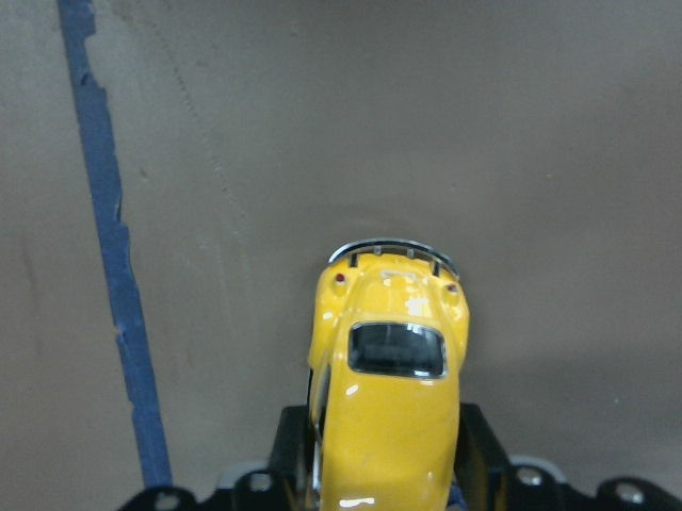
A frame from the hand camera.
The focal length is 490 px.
(1) From where this photo was taken, how far away is the yellow beetle car at [388, 406]? (Unit: inches)
Solution: 5.1 inches
(2) Estimate the distance from the camera to the spot at [184, 81]. (Unit: inches)
Solution: 6.1 inches
(3) Tell me the distance between the camera and the spot at [196, 120]. (Unit: inches)
Solution: 6.2 inches
(4) Measure the straight-line distance from the spot at [475, 150] to the yellow beetle car at [388, 406]. (Unit: inches)
Solution: 3.4 inches
(5) does the spot at [475, 150] sit further than 4.3 inches away from the lens
Solution: Yes
(6) In this picture, how far from the camera is the spot at [366, 144]? (Unit: inches)
Solution: 6.3 inches
(7) So how far away from us is the spot at [455, 275] in this picture? (Unit: inches)
Solution: 6.4 inches
(8) If you measured straight from the spot at [184, 81] to the spot at [176, 56] with a ruler, what would you get? (Unit: inches)
Solution: 0.3 inches
